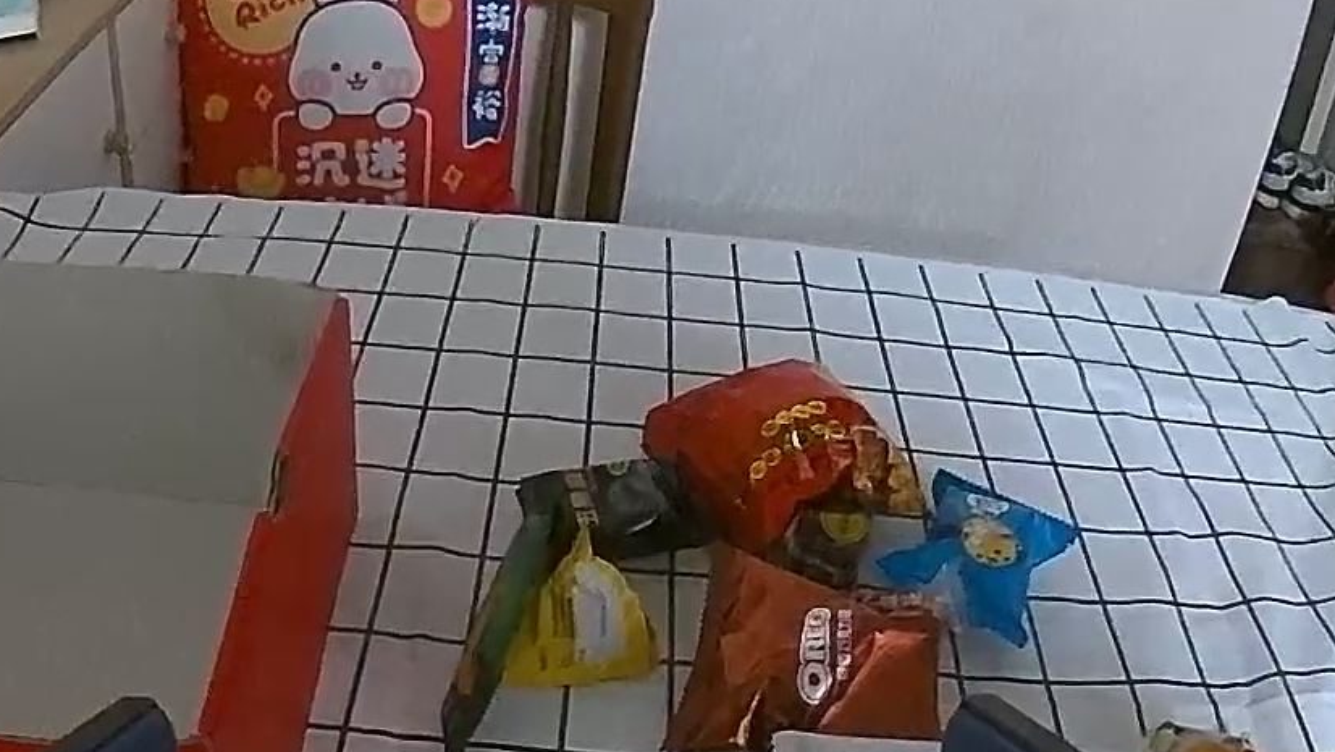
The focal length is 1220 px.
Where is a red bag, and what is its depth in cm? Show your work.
Pixel: (345, 68)
Edges: (181, 68), (517, 68)
Span in the image = 517 - 181 = 336 px
Real span ≈ 33.2 cm
Depth = focal length × real span / span in the image = 1220 × 33.2 / 336 = 120.5 cm
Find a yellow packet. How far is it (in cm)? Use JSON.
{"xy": [587, 629], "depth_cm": 42.5}
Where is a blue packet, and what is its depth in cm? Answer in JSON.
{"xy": [991, 542], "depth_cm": 45.8}
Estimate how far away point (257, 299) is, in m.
0.443
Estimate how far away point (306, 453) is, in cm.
39.4
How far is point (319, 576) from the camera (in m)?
0.422
